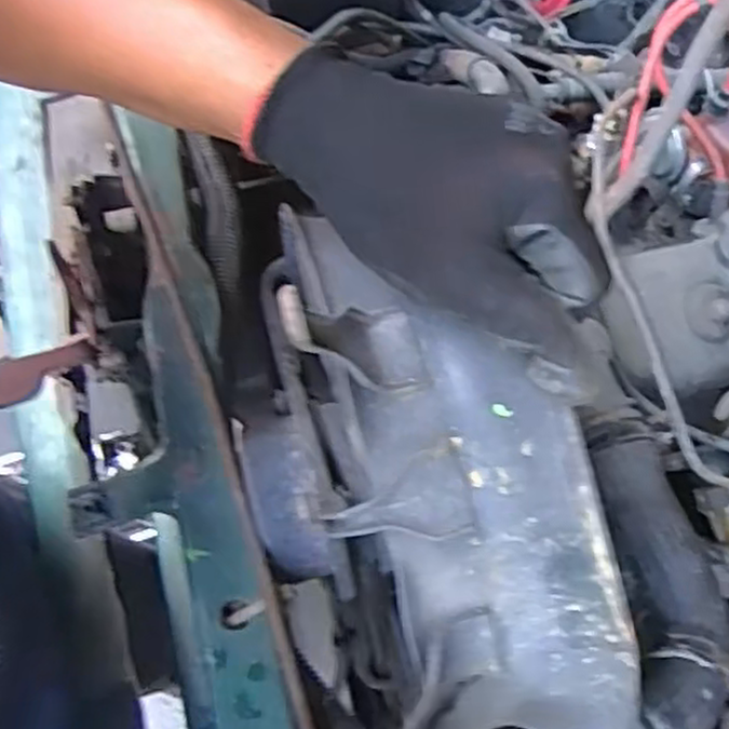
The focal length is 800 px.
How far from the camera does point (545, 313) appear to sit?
26.9cm

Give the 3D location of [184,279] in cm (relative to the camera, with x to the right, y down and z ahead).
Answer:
(-9.3, -4.7, 46.0)

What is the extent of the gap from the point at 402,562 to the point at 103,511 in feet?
0.594

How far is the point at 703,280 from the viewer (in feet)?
1.601

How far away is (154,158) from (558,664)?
36.5cm

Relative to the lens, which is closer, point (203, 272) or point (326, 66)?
point (326, 66)

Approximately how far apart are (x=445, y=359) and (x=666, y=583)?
0.181m

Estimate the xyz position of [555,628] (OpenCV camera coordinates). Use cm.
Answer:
(7.7, 10.3, 30.9)

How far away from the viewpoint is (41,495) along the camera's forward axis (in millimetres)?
578

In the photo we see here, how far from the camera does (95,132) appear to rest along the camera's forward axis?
0.586m

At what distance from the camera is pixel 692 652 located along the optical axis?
360 millimetres

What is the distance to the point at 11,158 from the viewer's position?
0.678m

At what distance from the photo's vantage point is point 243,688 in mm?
374

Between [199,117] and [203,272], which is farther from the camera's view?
[203,272]

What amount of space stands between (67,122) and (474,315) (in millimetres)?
415

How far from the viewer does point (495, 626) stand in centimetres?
31.4

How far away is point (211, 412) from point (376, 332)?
0.420 feet

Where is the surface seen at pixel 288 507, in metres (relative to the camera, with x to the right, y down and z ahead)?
(-0.032, 0.068, 0.399)

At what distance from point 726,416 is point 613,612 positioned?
0.247 meters

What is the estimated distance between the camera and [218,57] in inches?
11.54
